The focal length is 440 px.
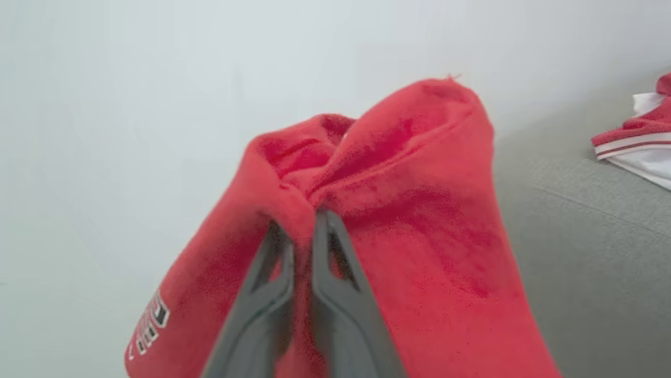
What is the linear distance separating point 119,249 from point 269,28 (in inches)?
12.01

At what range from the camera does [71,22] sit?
39.4 cm

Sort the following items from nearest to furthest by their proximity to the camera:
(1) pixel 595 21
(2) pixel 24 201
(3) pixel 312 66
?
(2) pixel 24 201, (3) pixel 312 66, (1) pixel 595 21

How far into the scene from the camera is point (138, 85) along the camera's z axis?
445mm

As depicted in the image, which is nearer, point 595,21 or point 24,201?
point 24,201

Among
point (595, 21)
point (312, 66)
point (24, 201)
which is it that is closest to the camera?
point (24, 201)

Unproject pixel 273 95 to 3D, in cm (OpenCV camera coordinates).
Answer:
(-7.5, -11.3, 54.3)

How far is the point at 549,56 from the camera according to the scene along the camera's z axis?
0.86 meters

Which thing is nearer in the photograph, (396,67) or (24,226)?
(24,226)

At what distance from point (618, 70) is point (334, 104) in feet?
2.52

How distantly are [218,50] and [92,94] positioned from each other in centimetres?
14.2

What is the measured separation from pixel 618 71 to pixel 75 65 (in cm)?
107.9

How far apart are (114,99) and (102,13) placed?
8.1 cm

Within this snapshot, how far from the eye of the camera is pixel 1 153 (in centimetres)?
38.4

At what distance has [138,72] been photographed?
0.44m

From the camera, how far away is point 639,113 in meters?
0.54

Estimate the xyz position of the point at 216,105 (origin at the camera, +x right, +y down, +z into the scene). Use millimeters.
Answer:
(-135, -95, 501)

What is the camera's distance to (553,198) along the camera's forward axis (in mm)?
533

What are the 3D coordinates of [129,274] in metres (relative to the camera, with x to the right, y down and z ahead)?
(-0.239, 0.099, 0.489)

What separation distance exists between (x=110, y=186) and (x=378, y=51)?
388 millimetres

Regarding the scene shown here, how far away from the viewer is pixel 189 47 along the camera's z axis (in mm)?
467

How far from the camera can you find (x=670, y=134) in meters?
0.48
